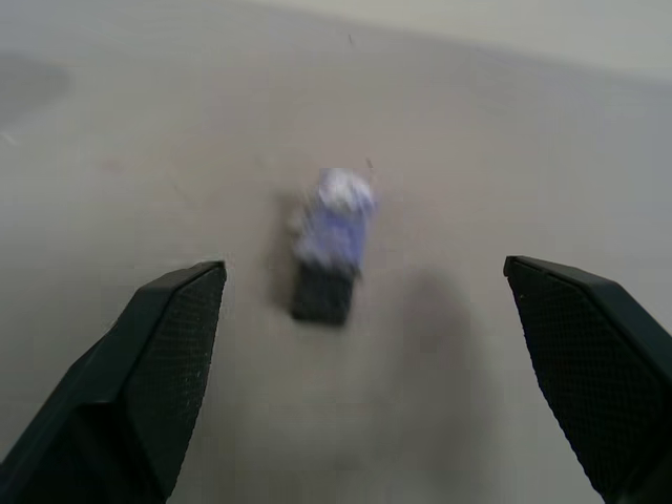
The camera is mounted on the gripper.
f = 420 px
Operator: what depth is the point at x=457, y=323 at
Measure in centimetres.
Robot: 11.4
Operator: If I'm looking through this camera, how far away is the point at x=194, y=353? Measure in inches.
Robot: 3.1
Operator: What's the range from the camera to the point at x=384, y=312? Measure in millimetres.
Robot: 115
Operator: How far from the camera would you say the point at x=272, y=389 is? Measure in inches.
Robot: 3.8
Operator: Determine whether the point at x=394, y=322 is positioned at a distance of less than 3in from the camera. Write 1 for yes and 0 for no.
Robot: 0
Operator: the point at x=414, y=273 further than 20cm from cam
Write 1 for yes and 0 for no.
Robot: 0
